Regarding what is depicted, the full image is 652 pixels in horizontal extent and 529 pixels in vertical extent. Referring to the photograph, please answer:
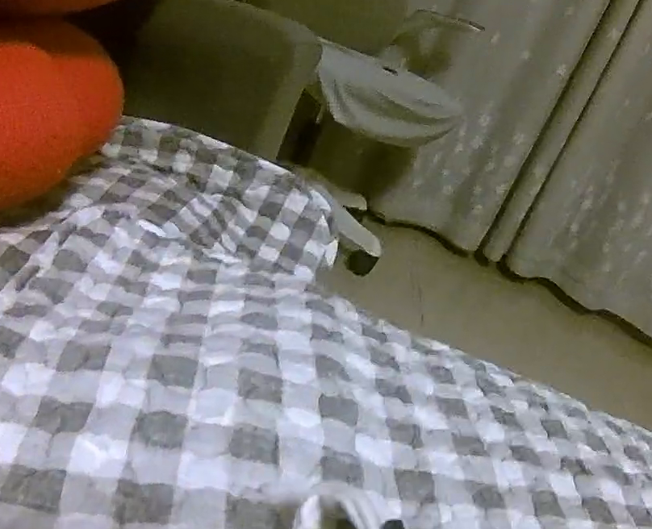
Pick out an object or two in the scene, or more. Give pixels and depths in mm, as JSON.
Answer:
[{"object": "grey-and-white checked bedspread", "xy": [90, 389], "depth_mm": 191}]

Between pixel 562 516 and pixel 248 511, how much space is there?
14.6cm

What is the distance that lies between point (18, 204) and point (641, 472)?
0.376 metres

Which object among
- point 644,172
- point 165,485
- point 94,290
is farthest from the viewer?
point 644,172

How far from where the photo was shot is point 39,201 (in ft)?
1.074

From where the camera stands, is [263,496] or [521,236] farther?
[521,236]

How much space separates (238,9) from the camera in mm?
489

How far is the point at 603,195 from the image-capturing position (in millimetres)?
1690

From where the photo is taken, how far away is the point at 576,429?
1.025 feet

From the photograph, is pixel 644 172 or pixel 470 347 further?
pixel 644 172

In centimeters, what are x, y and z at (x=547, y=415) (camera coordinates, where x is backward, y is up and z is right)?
(-31.2, -8.1, 12.3)

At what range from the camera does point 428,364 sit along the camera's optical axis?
31.5 cm

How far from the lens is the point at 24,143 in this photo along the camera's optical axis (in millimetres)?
282

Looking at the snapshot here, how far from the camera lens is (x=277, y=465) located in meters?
0.192

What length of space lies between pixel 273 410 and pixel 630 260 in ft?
5.930

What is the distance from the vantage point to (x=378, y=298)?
1341 mm

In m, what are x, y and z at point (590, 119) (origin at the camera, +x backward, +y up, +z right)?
(-1.593, 0.446, 0.739)

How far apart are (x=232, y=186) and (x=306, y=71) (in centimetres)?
14.5
